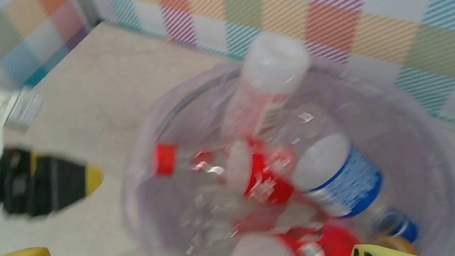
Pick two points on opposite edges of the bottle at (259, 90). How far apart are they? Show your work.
True span ≈ 4.7 cm
Edge pixels: (239, 83), (286, 101)
Apparent span = √((286 - 239)² + (101 - 83)²) = 50 px
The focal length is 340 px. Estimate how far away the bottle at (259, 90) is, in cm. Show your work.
Depth = focal length · true span / apparent span = 340 · 4.7 / 50 = 32.0 cm
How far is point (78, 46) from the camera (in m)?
0.892
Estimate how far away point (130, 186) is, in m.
0.291
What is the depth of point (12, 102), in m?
0.343
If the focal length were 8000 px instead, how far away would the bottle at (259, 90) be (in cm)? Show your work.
Depth = focal length · true span / apparent span = 8000 · 4.7 / 50 = 752.0 cm
